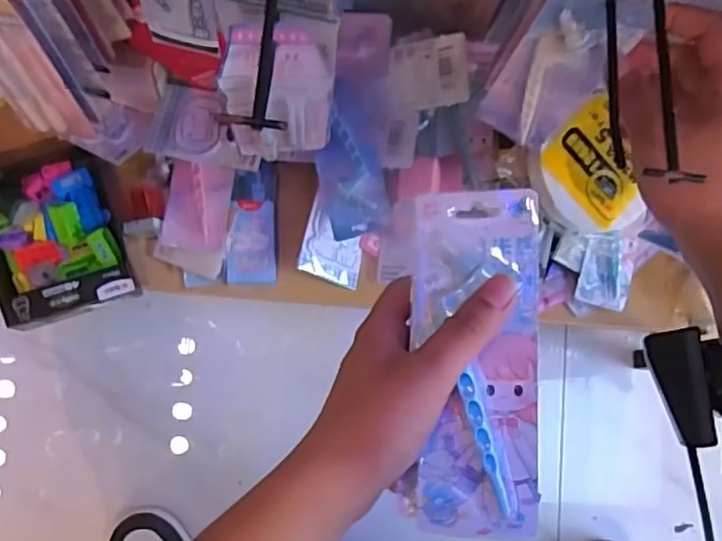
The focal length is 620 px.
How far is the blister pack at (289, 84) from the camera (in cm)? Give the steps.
Endpoints: (281, 19), (281, 160)
True size ≈ 9.7 cm
Apparent size = 160 - 19 = 141 px
Distance = focal length * true size / apparent size = 620 * 9.7 / 141 = 42.7 cm
